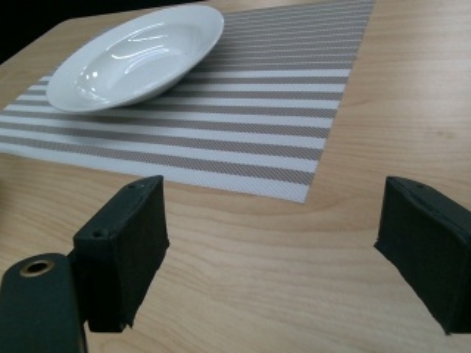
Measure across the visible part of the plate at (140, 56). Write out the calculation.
True size ~ 20.0 cm
Edge pixels: (50, 104), (222, 18)
Size in the image = sqrt((222 - 50)**2 + (104 - 18)**2) = 192 px
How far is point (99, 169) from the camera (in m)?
0.29
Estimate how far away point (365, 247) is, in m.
0.18
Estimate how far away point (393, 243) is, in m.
0.09
